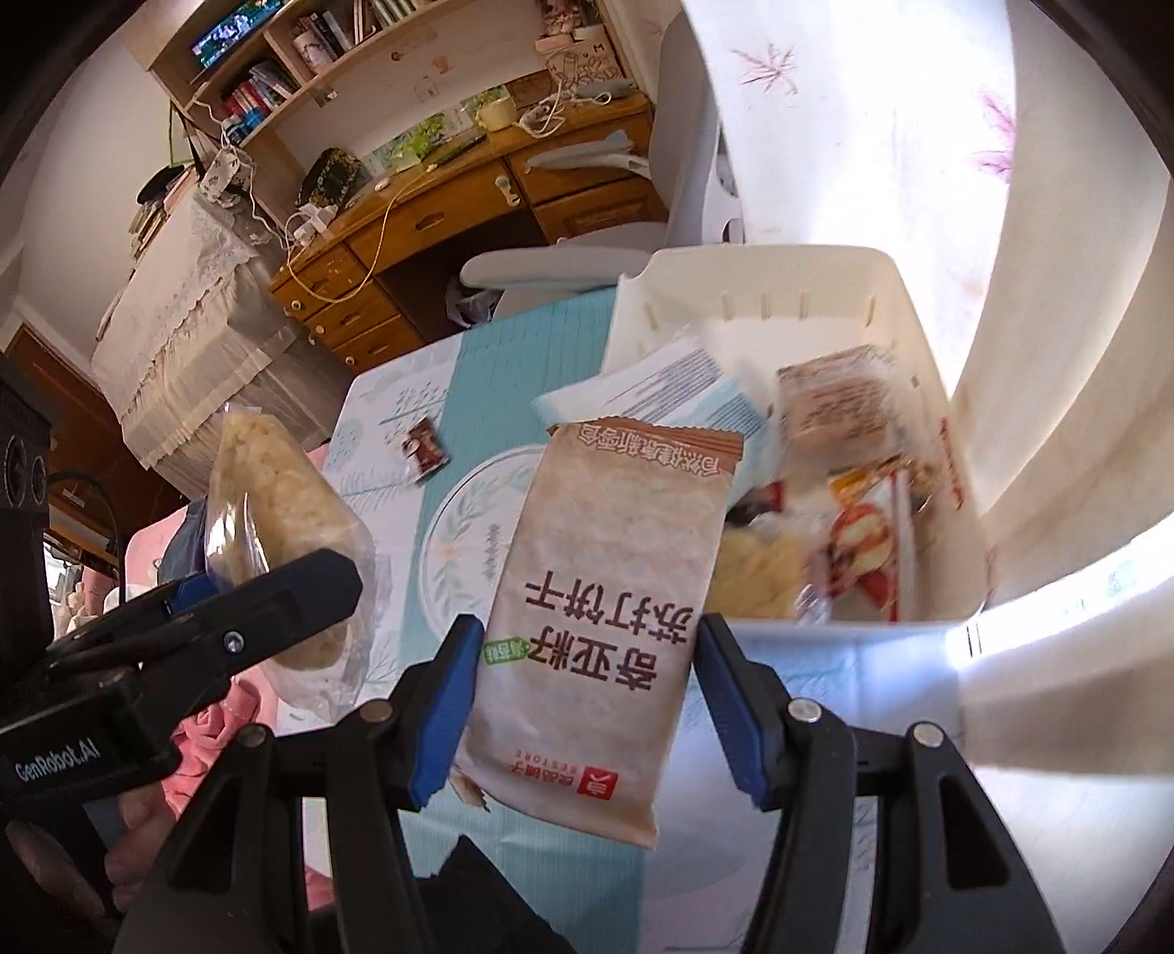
the white bin near (764, 310) z-depth = 37.3 centimetres
object width the beige pack near (609, 564) = 5.1 centimetres
the beige pack near (609, 564) depth (from camera) = 11.3 centimetres
the white bin near (764, 310) → the beige pack near (609, 564) length = 36.5 centimetres
